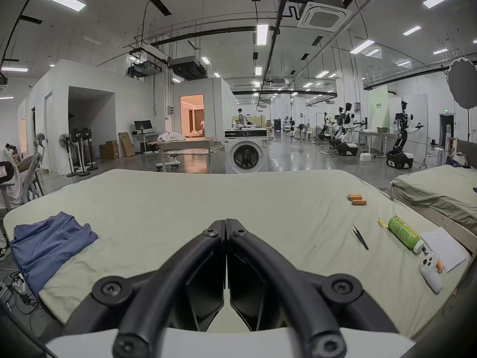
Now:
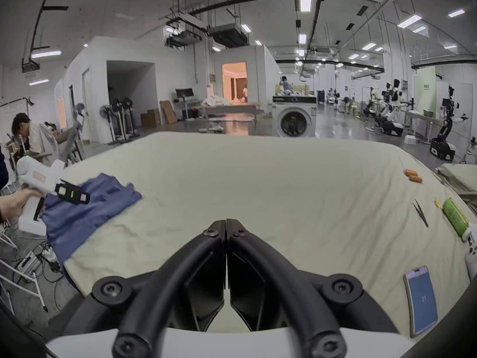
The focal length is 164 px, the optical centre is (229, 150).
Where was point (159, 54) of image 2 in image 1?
[120, 84]
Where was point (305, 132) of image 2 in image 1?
[258, 164]
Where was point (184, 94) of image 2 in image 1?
[143, 126]
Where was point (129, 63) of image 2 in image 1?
[91, 91]
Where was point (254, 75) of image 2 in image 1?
[211, 107]
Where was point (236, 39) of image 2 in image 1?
[194, 72]
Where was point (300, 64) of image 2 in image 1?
[256, 95]
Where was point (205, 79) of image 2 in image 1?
[163, 111]
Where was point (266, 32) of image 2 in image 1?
[224, 64]
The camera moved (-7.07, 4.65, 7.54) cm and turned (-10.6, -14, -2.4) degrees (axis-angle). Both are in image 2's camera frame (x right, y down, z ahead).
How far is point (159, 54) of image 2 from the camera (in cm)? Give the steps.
In image 1: (120, 84)
Lens distortion: too large to triangulate
Depth by eye: about 505.0 cm
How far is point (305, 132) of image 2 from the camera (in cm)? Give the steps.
In image 1: (258, 164)
Lens distortion: too large to triangulate
Depth by eye: about 198.7 cm
